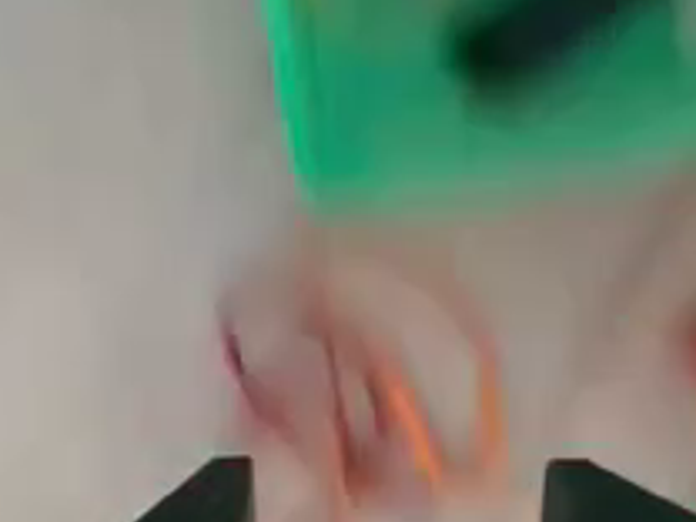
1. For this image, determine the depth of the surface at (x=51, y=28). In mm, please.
Looks like 260 millimeters.
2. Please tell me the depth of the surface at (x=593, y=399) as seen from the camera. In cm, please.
The surface at (x=593, y=399) sits about 29.0 centimeters away.
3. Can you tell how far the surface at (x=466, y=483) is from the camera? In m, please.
0.290 meters, roughly.
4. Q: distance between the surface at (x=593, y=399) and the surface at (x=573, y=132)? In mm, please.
Around 91 millimeters, point to point.
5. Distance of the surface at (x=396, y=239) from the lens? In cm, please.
The depth is 27.7 centimeters.
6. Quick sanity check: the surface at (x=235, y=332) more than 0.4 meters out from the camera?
Nope
